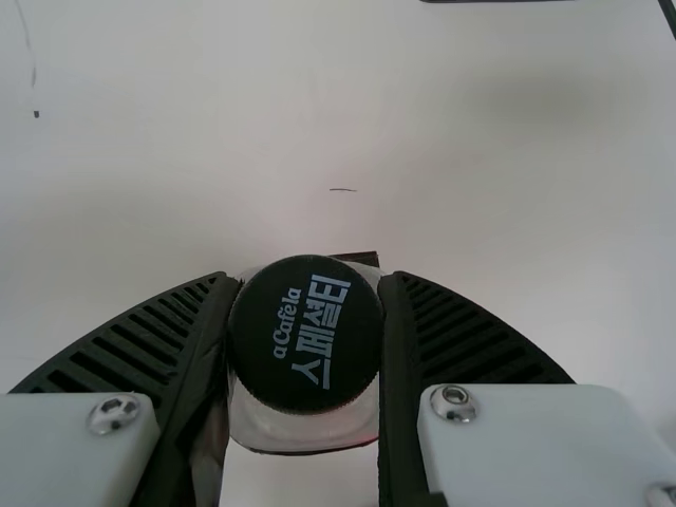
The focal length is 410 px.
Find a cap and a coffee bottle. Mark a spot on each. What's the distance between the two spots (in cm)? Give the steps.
Cap: pixel (304, 331), depth ≈ 10.0 cm
Coffee bottle: pixel (307, 354), depth ≈ 9.8 cm
Gap in the image plane ≈ 0.5 cm
Depth gap = 10.0 − 9.8 = 0.2 cm
Total distance = √(gap in the image plane² + depth gap²) = √(0.5² + 0.2²) = 0.5 cm
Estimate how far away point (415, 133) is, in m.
0.384
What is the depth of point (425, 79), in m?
0.403
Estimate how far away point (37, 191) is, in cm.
32.0
